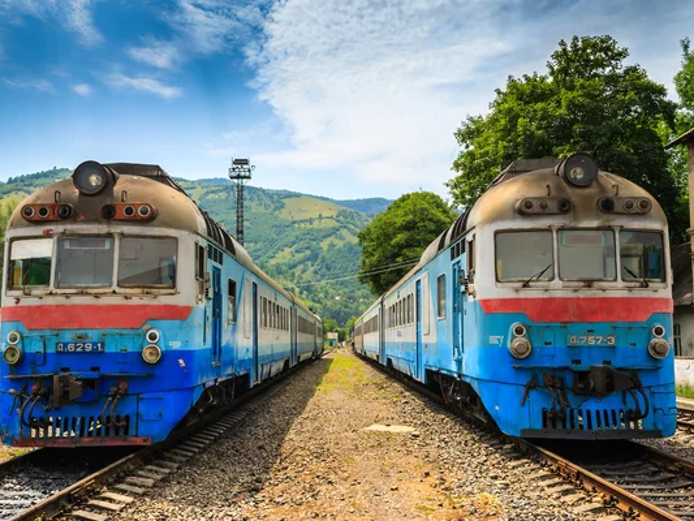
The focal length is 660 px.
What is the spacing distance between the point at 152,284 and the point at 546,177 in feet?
17.5

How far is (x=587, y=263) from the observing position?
853 centimetres

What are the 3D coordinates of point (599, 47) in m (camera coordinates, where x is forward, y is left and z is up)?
(30.02, -11.39, 9.60)

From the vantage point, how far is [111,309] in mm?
8123

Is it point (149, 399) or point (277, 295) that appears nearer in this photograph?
point (149, 399)

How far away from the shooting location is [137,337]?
8.15 m

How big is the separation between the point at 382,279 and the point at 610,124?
27.3 metres

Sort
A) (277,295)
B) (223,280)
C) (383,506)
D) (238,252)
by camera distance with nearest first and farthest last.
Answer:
(383,506) < (223,280) < (238,252) < (277,295)

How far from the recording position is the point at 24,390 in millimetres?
7911

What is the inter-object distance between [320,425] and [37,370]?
564cm

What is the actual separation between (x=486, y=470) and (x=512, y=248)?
2820mm

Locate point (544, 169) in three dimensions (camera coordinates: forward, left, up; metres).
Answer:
(9.24, -2.75, 1.26)

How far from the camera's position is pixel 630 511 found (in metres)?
5.98

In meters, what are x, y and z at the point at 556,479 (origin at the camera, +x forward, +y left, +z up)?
(7.24, -2.28, -2.39)

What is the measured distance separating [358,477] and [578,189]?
4.64 m

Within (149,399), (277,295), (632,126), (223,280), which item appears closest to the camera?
(149,399)

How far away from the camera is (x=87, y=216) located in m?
8.36

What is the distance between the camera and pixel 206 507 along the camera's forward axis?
6.73 metres

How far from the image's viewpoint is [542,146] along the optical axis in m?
28.0

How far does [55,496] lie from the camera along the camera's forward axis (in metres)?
6.11

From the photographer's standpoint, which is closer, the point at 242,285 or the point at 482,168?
the point at 242,285

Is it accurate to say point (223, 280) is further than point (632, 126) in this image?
No

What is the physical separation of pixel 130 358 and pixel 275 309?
10650 mm
